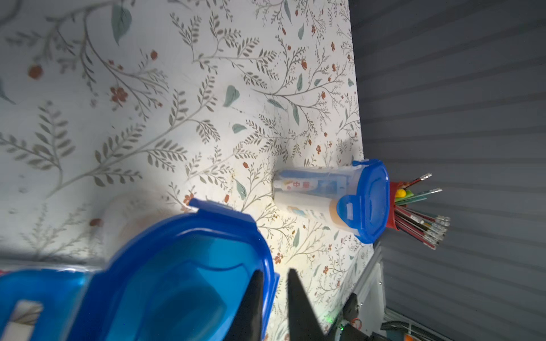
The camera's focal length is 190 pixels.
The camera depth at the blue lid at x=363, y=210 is 195 mm.
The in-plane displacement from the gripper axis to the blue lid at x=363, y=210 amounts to 93 mm to the right and 34 mm down.
